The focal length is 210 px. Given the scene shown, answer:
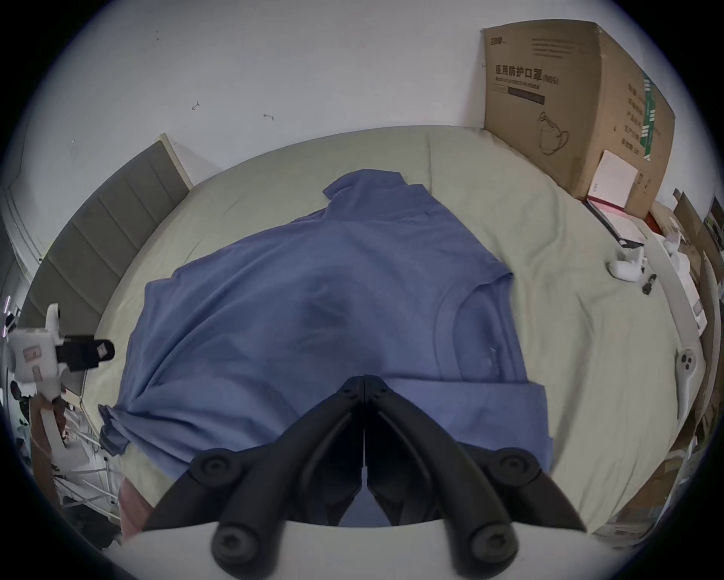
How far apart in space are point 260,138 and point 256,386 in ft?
3.32

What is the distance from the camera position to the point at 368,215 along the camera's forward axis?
327mm

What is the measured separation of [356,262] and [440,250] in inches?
4.30

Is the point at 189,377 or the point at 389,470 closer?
the point at 389,470

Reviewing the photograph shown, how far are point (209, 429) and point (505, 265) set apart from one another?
399mm

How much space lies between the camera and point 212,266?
1.032 ft

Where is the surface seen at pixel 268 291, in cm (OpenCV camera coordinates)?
(-12.4, 0.1, 26.7)

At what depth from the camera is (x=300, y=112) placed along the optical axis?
0.66m

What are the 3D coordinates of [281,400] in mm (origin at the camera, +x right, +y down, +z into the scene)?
(-78, 108, 182)

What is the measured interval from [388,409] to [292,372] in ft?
0.50

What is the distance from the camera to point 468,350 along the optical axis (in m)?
0.18

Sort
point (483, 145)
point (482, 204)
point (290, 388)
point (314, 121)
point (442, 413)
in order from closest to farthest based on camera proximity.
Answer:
point (442, 413)
point (290, 388)
point (482, 204)
point (483, 145)
point (314, 121)

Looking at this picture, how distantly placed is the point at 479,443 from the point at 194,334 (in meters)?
0.35

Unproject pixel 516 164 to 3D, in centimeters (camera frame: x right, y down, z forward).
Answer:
(41.5, -33.7, 40.8)

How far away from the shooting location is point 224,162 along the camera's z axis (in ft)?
2.62

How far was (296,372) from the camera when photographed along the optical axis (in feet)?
0.65

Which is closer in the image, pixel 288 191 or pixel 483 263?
pixel 483 263

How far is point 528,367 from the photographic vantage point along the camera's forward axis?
0.16 metres

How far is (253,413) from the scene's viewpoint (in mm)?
176

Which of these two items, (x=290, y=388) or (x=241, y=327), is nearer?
(x=290, y=388)

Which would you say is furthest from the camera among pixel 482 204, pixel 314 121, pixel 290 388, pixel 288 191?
pixel 314 121

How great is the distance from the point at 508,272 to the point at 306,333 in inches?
9.81

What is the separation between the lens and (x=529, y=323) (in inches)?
7.21
